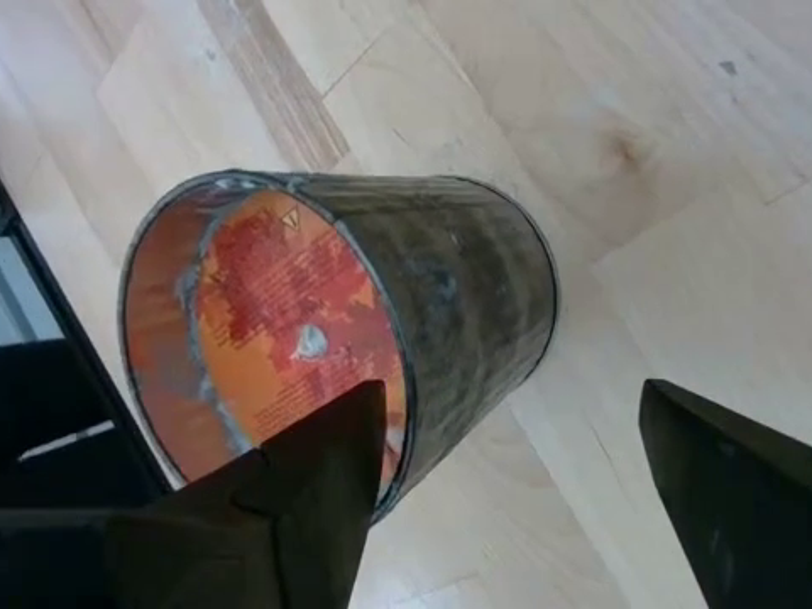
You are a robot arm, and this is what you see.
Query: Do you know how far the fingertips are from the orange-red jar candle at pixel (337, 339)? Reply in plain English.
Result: Right now, the orange-red jar candle at pixel (337, 339) is 3.9 centimetres from the gripper tips.
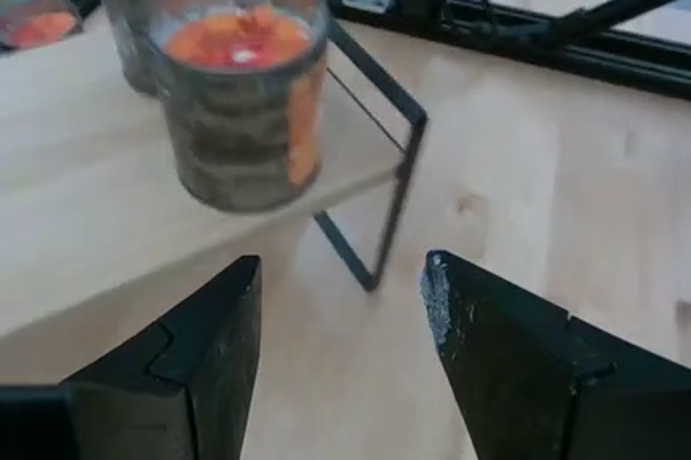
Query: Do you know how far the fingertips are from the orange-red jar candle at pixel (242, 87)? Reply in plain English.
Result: Right now, the orange-red jar candle at pixel (242, 87) is 10.6 centimetres from the gripper tips.
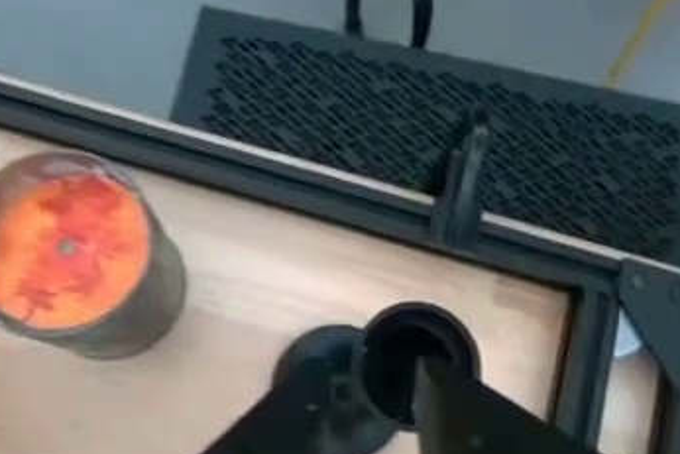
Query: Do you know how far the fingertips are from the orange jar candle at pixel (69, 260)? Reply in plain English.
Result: Right now, the orange jar candle at pixel (69, 260) is 18.4 centimetres from the gripper tips.
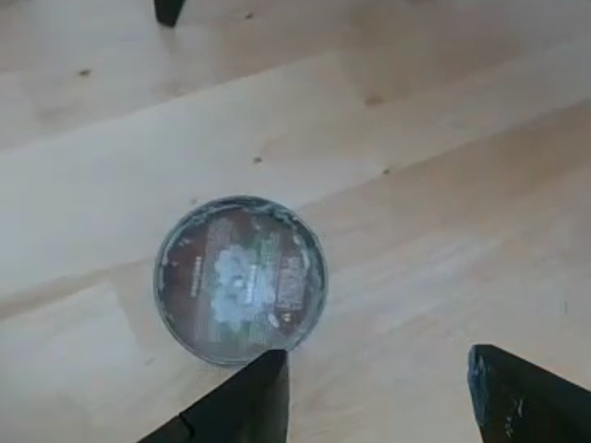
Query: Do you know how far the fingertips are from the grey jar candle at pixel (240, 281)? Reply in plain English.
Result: Right now, the grey jar candle at pixel (240, 281) is 13.4 centimetres from the gripper tips.
